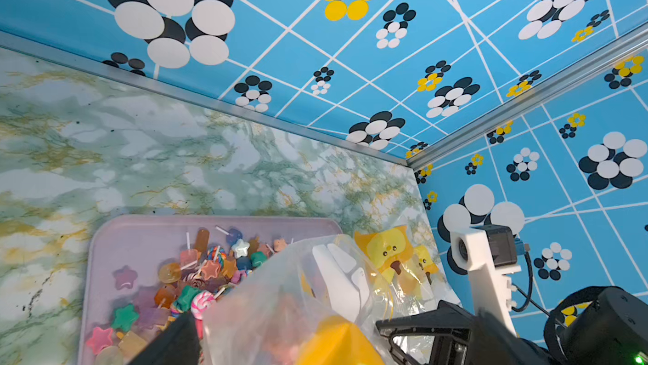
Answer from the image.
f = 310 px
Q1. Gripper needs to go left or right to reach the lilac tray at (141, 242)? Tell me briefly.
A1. The answer is left.

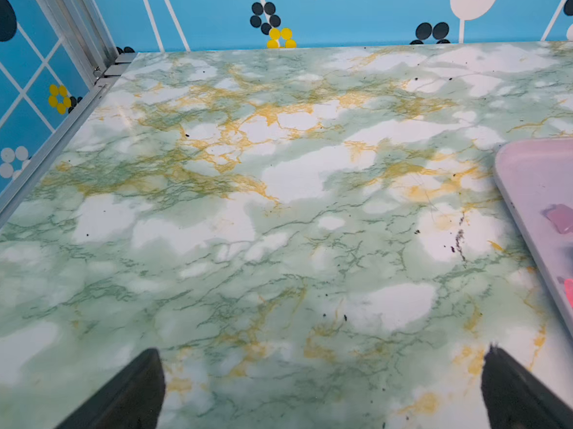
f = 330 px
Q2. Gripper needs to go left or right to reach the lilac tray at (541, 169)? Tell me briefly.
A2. The answer is right.

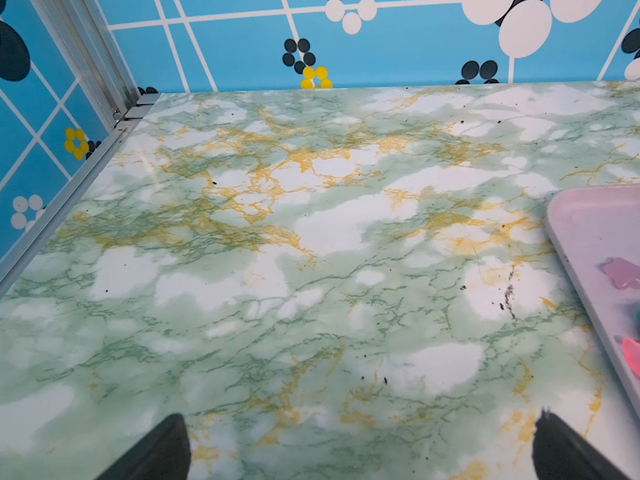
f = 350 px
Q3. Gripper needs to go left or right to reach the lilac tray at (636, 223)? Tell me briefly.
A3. The answer is right.

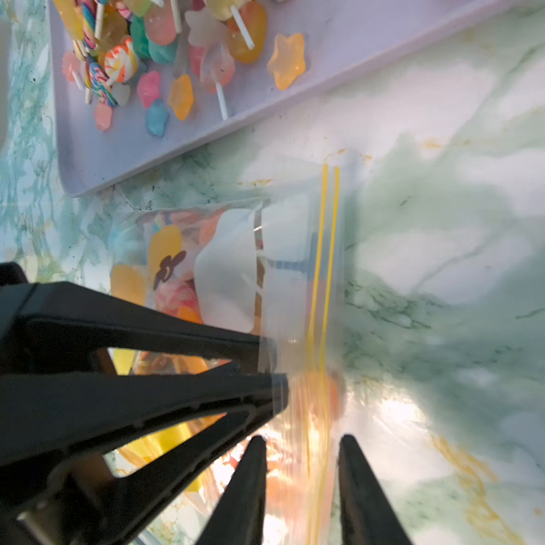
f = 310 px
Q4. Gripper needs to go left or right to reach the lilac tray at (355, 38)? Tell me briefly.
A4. The answer is right.

